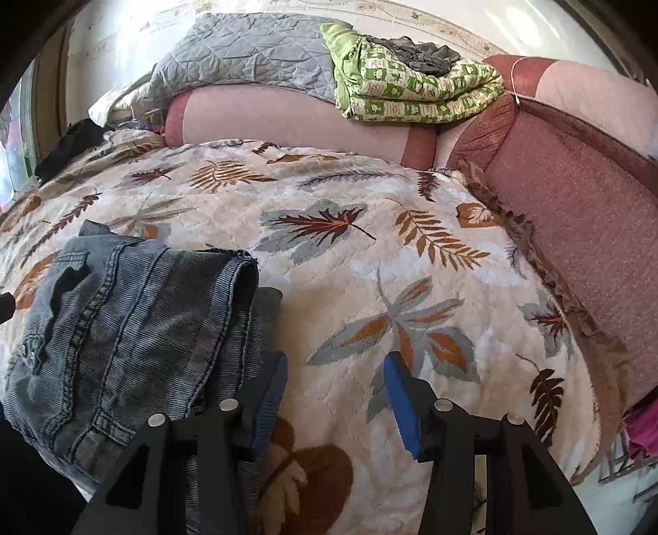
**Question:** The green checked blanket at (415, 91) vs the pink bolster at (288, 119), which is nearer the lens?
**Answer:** the green checked blanket

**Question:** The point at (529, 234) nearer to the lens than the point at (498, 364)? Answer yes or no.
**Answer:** no

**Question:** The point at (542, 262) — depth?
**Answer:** 367 millimetres

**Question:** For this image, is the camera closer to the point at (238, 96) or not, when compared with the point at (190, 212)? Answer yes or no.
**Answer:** no

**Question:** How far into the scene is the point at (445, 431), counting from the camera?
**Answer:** 64 millimetres

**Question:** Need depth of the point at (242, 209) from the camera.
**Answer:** 318 millimetres

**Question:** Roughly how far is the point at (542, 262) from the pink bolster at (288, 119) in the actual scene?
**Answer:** 667 millimetres

